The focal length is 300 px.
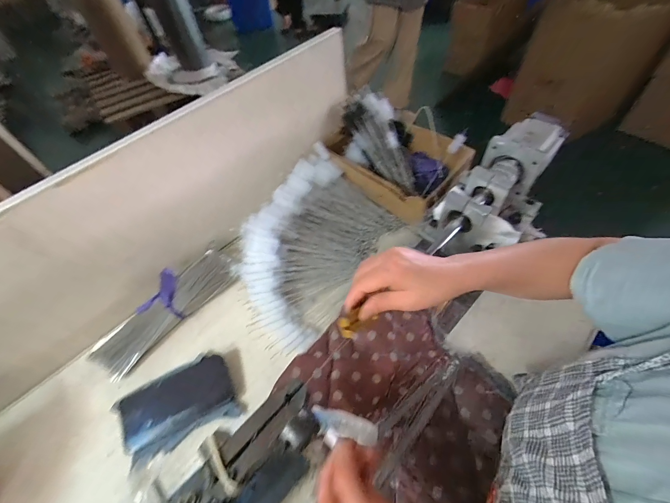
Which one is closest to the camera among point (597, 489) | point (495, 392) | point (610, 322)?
point (597, 489)

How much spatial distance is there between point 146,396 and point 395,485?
14.88 inches

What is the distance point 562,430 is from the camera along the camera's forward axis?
0.758 feet

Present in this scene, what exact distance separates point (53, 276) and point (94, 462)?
280 millimetres

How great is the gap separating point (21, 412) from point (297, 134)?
68.3 cm

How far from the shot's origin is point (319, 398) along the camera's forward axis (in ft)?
1.289

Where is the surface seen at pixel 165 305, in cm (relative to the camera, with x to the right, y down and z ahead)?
(-29.2, 9.3, 51.1)

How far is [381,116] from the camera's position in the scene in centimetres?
65.9

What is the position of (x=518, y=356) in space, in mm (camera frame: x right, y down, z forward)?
(286, 163, 460)

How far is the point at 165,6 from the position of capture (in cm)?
202.8

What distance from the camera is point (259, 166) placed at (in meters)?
0.613

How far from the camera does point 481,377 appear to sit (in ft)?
1.438

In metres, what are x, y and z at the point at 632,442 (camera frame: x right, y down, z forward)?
(0.192, 0.124, 0.192)

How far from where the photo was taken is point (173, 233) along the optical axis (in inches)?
22.06

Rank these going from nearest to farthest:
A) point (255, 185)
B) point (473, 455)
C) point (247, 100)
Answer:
point (473, 455), point (247, 100), point (255, 185)

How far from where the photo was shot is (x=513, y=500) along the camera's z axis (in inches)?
9.58

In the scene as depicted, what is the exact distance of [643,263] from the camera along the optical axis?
0.868 feet

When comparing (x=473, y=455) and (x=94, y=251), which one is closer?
(x=473, y=455)

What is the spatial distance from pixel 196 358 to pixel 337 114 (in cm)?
55.2

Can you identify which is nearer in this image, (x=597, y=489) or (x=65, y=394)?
(x=597, y=489)

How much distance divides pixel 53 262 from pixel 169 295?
0.521 feet

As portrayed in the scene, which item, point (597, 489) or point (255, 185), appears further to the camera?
point (255, 185)

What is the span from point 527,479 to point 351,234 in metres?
0.441
